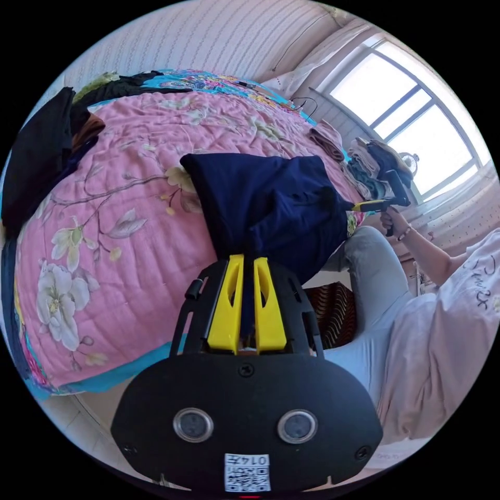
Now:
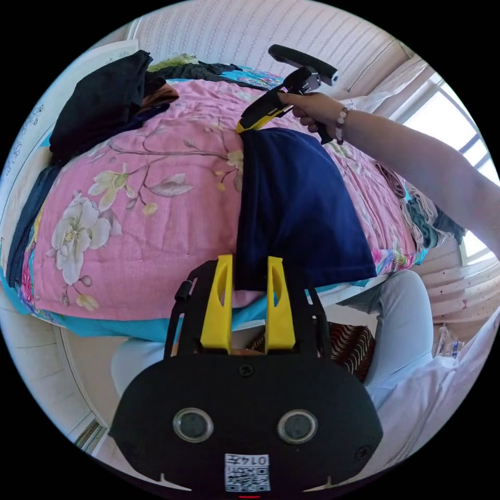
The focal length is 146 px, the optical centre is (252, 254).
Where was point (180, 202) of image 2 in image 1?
[139, 238]
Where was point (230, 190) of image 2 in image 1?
[181, 212]
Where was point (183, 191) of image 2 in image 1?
[138, 226]
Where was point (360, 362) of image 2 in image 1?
[345, 312]
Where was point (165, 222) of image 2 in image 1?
[133, 261]
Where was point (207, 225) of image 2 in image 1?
[170, 251]
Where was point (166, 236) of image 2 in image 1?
[139, 273]
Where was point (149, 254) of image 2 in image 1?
[132, 295]
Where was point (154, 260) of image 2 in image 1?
[138, 298]
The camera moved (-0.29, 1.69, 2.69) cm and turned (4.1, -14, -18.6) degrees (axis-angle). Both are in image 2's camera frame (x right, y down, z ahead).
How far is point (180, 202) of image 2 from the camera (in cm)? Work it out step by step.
Match in image 1: (139, 238)
Lens distortion: too large to triangulate
Estimated depth ≈ 16.6 cm
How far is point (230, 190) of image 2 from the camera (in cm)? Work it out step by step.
Match in image 1: (181, 212)
Lens distortion: too large to triangulate
Estimated depth ≈ 19.3 cm
